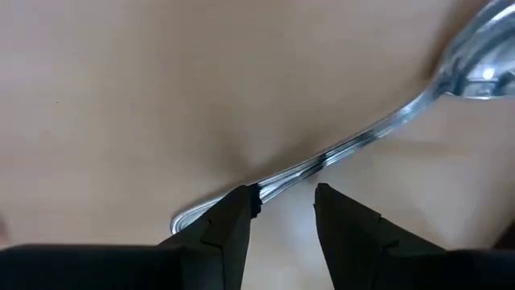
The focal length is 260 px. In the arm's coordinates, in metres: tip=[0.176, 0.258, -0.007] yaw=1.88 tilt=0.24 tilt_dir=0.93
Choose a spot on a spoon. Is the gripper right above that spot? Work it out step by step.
Spoon: at (475, 76)
Where the gripper would land: (283, 189)
Error right in the image ≈ 0.063 m
Error up in the image ≈ 0.048 m
Image right, in the arm's axes = (cos(yaw), sin(yaw)) = (cos(1.88), sin(1.88)) = (-0.304, 0.953)
Image up, in the arm's axes = (-sin(yaw), cos(yaw)) = (-0.953, -0.304)
Move = error right · image right + error up · image up = 0.063 · (-0.304, 0.953) + 0.048 · (-0.953, -0.304) = (-0.065, 0.045) m
Goal = tip + move = (0.176, 0.258) + (-0.065, 0.045) = (0.111, 0.303) m
Length of the move = √((-0.065)² + 0.045²) = 0.079 m
Lined up (within 0.02 m)? 0.079 ≥ 0.02, so no
